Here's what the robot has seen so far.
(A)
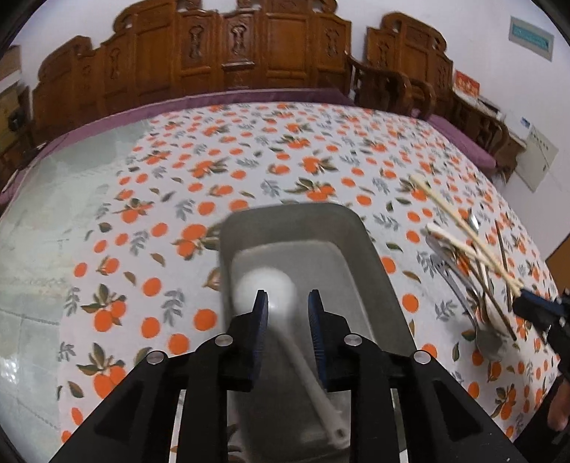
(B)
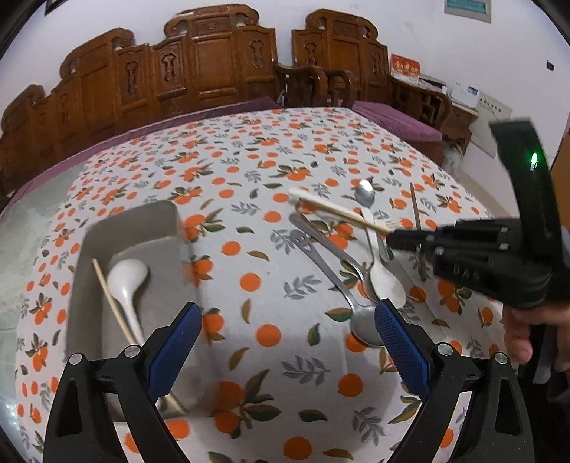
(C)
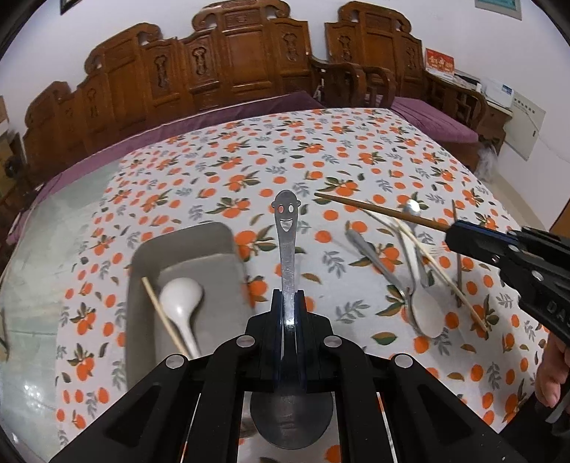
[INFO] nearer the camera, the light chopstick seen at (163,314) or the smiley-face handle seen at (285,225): smiley-face handle
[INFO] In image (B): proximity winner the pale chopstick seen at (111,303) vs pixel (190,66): pale chopstick seen at (111,303)
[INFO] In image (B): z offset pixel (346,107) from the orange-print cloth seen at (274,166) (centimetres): 39.8
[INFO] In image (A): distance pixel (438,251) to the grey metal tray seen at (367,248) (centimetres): 14.3
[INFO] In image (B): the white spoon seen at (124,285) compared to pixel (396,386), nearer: pixel (396,386)
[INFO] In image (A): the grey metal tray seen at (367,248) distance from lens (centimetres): 18.2
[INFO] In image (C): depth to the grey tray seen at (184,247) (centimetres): 25.2
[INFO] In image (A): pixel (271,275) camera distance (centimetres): 20.8
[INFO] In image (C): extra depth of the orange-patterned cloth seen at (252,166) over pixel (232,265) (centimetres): 14.5
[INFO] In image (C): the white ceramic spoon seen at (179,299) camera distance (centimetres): 21.0
